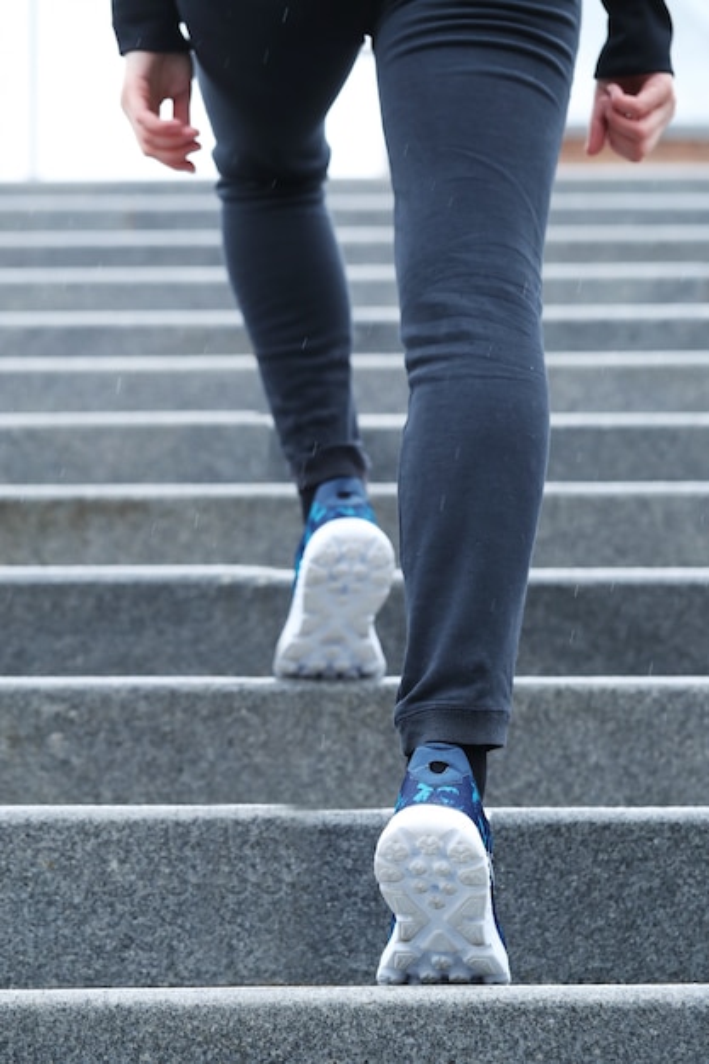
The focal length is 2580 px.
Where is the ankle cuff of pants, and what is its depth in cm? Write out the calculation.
Pixel: (453, 726)
Edges: (397, 726), (509, 724)
Span in pixels = √((509 - 397)² + (726 - 724)²) = 112 px
Physical span ≈ 8.8 cm
Distance = focal length · physical span / span in pixels = 2580 · 8.8 / 112 = 202.7 cm
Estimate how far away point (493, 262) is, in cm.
206.8
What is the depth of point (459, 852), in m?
1.98
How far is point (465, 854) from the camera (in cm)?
197.7
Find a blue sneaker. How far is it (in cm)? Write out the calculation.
Pixel: (439, 877)
Edges: (432, 743), (444, 981)
Span in pixels = √((444 - 432)² + (981 - 743)²) = 238 px
Physical span ≈ 18.5 cm
Distance = focal length · physical span / span in pixels = 2580 · 18.5 / 238 = 200.5 cm
